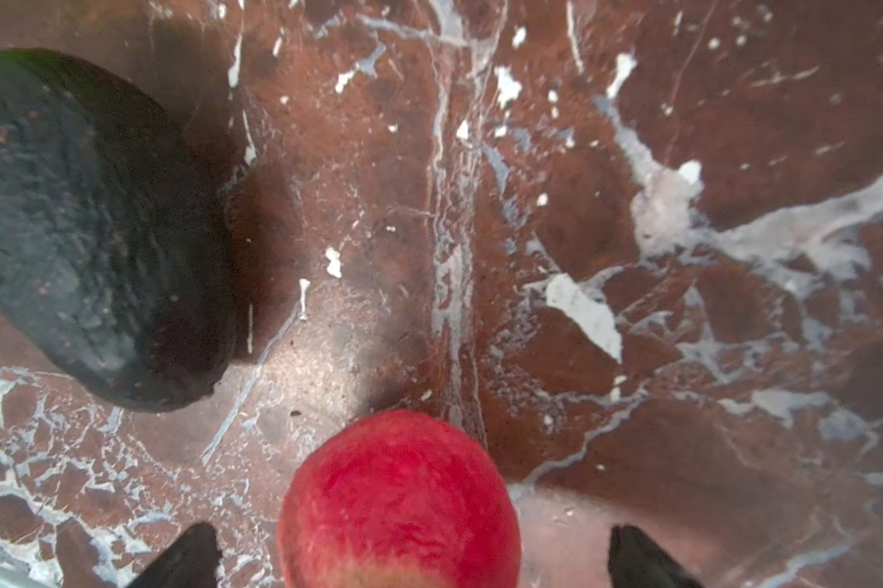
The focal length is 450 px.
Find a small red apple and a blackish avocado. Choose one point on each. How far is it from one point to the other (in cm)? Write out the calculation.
Small red apple: pixel (399, 537), depth ≈ 9.0 cm
Blackish avocado: pixel (66, 195), depth ≈ 9.5 cm
Difference in the image plane ≈ 9.5 cm
Depth difference = 9.5 − 9.0 = 0.5 cm
Distance = √(difference in the image plane² + depth difference²) = √(9.5² + 0.5²) = 9.5 cm
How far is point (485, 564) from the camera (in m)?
0.09
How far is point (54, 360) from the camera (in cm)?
10.8
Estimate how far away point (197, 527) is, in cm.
9.2
